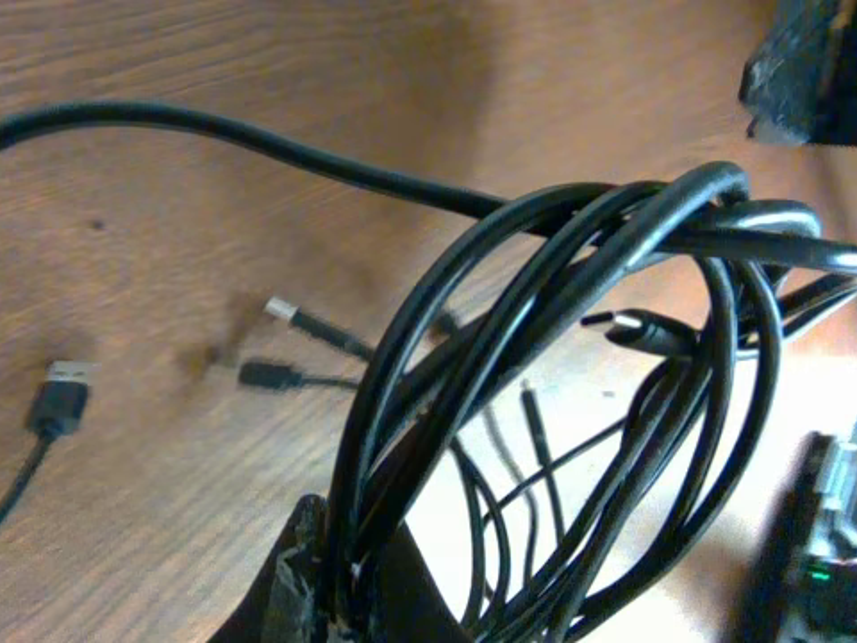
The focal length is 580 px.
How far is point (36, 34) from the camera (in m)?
0.20
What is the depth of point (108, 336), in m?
0.20
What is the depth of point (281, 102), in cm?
25.4
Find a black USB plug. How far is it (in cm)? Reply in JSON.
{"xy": [63, 393], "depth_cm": 18.5}
